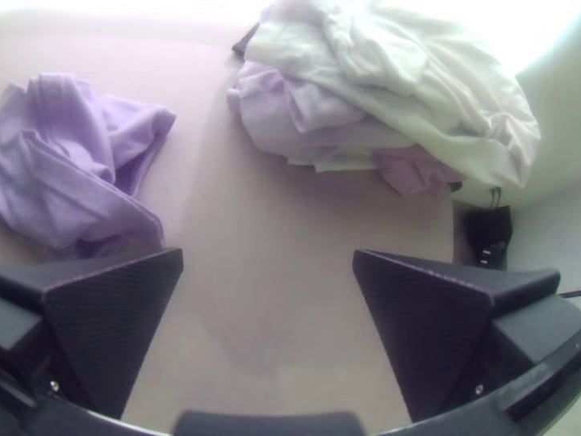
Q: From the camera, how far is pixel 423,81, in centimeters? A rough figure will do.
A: 20 centimeters
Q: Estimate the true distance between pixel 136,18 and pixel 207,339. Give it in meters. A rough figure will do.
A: 0.45 meters
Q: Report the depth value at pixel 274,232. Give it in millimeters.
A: 275 millimeters
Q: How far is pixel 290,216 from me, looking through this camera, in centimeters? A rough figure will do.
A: 28 centimeters
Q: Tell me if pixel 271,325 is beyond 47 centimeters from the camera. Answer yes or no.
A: No
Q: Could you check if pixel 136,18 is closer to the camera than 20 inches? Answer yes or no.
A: Yes
